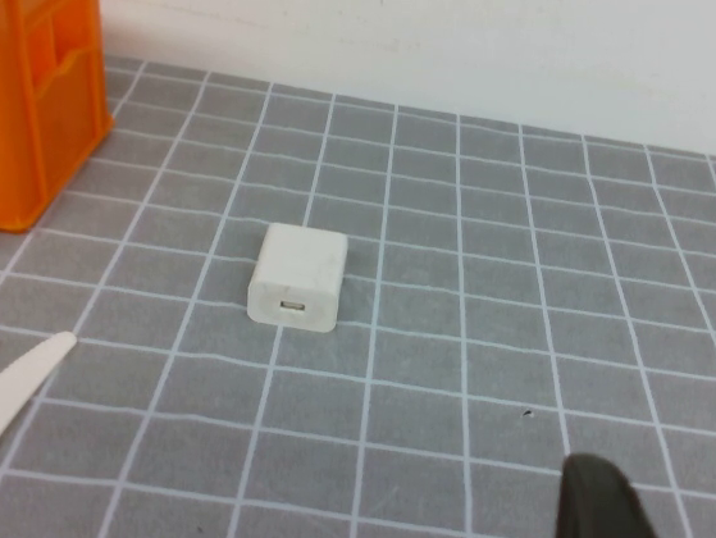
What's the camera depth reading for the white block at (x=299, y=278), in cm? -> 39 cm
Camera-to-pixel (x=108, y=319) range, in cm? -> 39 cm
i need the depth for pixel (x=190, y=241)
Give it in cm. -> 44 cm
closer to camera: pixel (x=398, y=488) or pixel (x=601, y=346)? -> pixel (x=398, y=488)
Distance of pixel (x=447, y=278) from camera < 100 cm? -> yes
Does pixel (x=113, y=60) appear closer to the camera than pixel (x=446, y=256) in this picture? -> no
